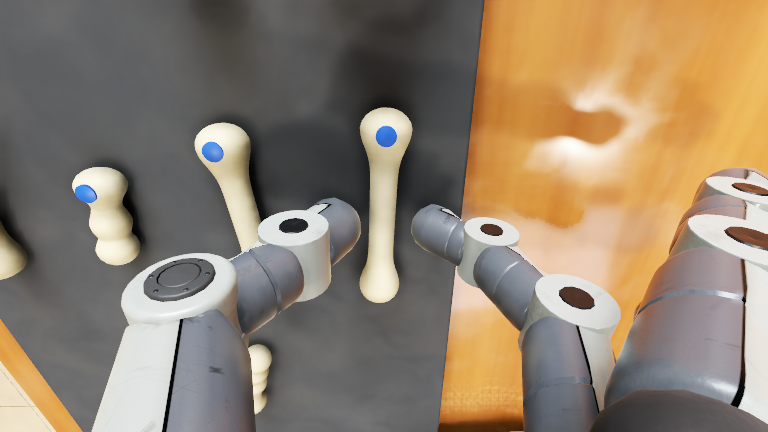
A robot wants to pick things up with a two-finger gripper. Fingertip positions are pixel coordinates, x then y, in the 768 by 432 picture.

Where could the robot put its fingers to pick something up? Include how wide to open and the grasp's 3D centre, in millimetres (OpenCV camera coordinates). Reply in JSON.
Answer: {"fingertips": [[77, 208], [156, 215]], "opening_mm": 37, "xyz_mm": [-129, -2, 169]}

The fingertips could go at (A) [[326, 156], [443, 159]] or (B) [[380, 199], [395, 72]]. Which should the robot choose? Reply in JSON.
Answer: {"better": "A", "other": "finger_hits_object"}

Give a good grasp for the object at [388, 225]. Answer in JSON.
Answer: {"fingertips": [[345, 206], [416, 208]]}

